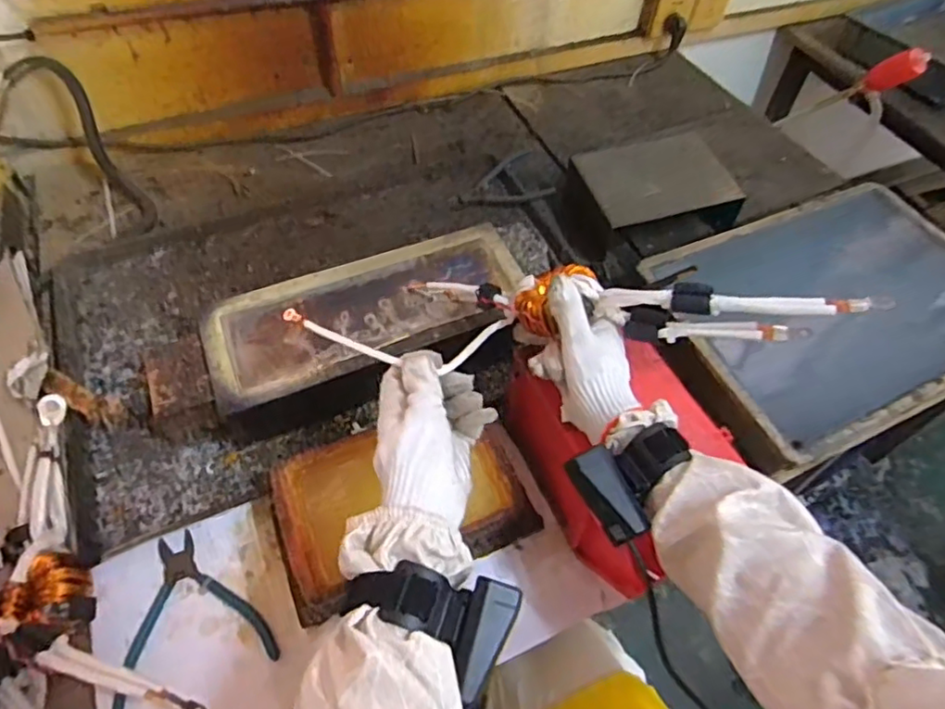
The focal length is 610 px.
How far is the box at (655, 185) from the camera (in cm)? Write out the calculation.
Opposite edges: (571, 217), (736, 179)
Physical size ~ 24.9 cm
Size in pixels = sqrt((736 - 571)**2 + (217 - 179)**2) = 169 px
Distance = focal length * physical size / size in pixels = 610 * 24.9 / 169 = 89.9 cm
